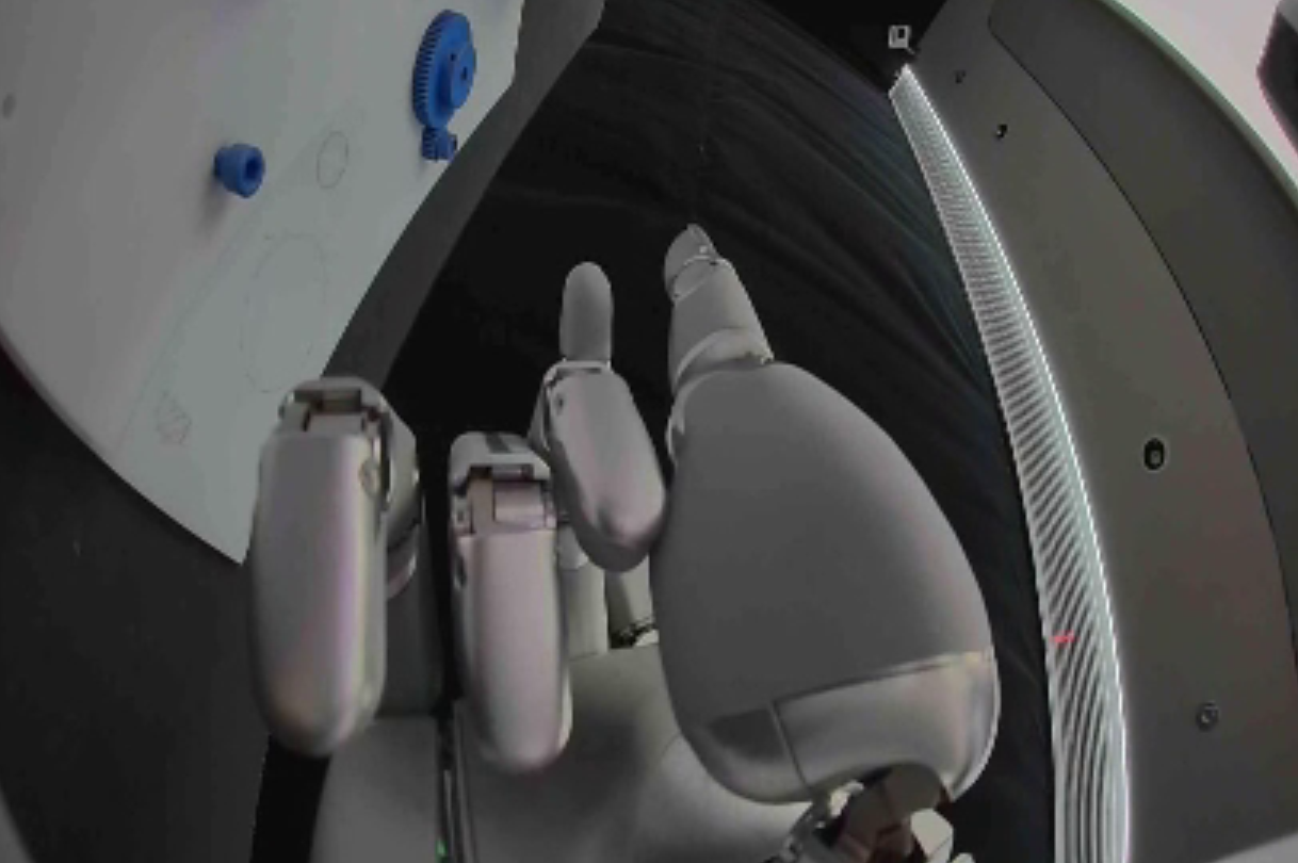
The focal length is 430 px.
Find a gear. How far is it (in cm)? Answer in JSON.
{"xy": [442, 62], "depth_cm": 20.6}
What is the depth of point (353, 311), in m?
0.22
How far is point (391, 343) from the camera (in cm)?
32.1
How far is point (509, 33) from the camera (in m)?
0.31
